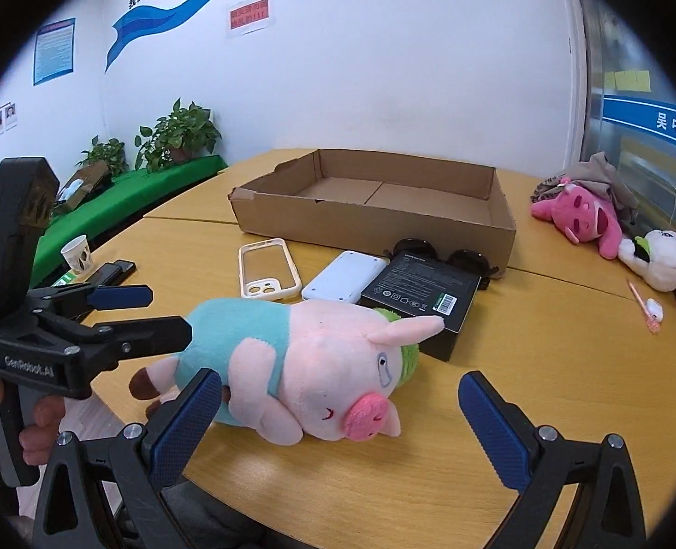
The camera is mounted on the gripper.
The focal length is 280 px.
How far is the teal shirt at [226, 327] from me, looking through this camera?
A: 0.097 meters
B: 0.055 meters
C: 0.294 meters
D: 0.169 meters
D

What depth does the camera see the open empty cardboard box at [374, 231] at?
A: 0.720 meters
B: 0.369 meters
B

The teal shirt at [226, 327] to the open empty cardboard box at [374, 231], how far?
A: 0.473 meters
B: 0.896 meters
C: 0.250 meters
C

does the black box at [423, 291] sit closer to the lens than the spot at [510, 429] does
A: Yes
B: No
B

